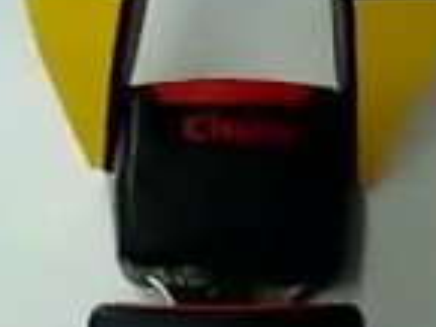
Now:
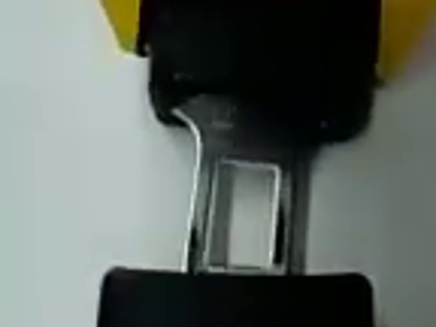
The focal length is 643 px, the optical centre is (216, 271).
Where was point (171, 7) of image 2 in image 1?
moved
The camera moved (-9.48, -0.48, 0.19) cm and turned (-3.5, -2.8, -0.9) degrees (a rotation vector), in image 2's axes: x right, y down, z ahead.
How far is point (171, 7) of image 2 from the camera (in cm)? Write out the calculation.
Same point in image 1: it moved, so can't triangulate
Depth: about 14.0 cm
